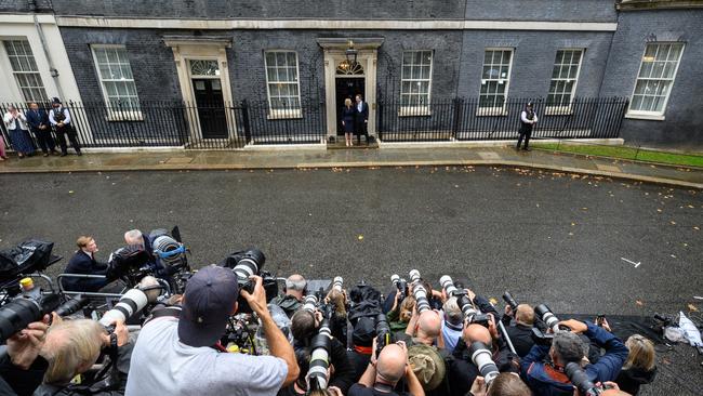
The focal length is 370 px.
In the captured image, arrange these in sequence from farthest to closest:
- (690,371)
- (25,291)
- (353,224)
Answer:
(353,224), (690,371), (25,291)

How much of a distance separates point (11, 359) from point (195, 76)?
12.7 metres

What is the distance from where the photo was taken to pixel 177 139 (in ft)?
44.9

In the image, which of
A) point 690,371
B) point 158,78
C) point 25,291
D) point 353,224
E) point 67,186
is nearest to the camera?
point 25,291

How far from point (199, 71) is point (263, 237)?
8.73m

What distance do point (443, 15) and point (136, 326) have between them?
1357 cm

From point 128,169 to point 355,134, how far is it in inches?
307

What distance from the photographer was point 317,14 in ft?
42.2

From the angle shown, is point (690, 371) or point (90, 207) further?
point (90, 207)

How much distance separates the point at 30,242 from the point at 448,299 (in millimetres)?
4951

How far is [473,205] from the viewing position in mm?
9203

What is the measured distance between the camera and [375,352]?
2.89 meters

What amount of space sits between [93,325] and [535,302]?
5.76m

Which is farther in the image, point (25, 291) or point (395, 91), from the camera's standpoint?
point (395, 91)

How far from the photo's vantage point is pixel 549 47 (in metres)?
13.8

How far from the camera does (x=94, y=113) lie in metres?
13.3

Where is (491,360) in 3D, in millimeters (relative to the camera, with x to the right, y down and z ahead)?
(1054, 1225, 2783)

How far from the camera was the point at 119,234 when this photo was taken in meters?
7.74

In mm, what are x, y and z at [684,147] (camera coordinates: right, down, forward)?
(12382, -1872, 13766)

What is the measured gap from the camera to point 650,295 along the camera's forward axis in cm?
594

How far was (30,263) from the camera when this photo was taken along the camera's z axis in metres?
4.28

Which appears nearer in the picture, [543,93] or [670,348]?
[670,348]

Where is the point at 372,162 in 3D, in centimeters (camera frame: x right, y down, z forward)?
(68, -114, 1196)
